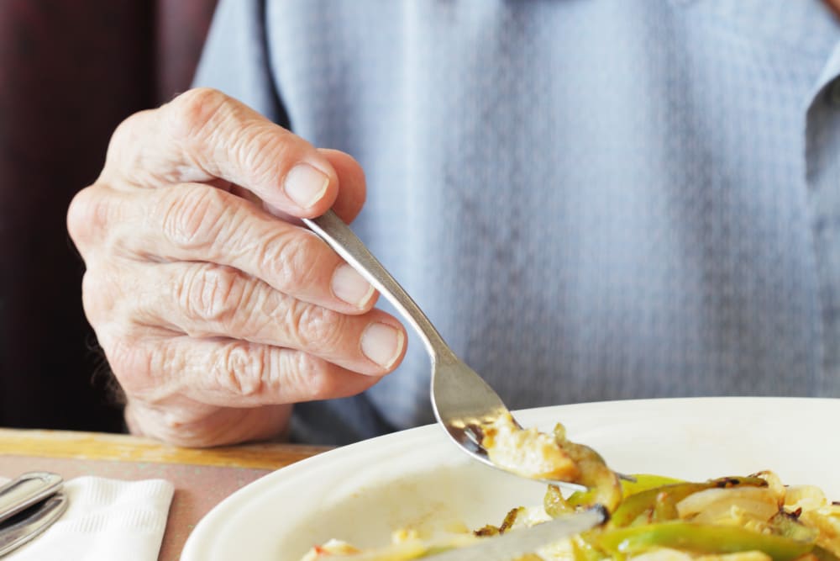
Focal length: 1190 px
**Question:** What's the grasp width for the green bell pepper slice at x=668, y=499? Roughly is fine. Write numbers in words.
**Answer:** one centimetre

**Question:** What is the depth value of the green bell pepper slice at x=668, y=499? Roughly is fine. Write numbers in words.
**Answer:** thirty-two centimetres

